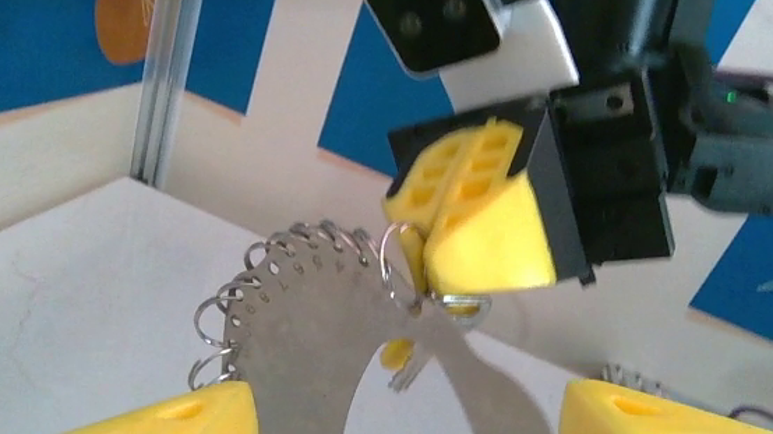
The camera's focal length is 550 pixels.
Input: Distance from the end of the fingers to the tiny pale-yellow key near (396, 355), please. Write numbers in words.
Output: Seven centimetres
